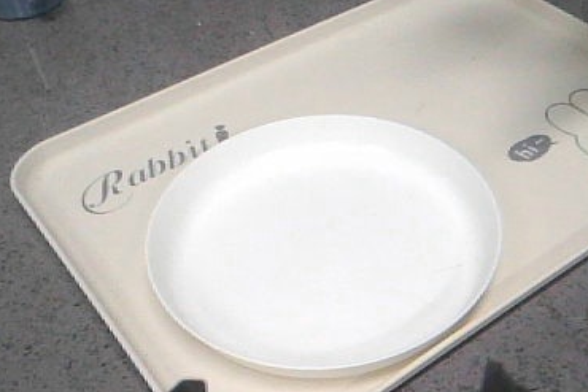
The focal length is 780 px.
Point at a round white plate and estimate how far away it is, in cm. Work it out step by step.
Position in the image: (324, 243)
Endpoints: (147, 245), (499, 245)
Apparent span = 499 - 147 = 352 px
Actual span ≈ 18.0 cm
Distance from the camera = focal length * actual span / apparent span = 780 * 18.0 / 352 = 39.9 cm
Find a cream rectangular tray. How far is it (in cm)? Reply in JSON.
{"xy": [585, 134], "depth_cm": 46.9}
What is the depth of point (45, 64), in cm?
55.1
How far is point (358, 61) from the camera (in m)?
0.533
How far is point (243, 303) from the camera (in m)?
0.389
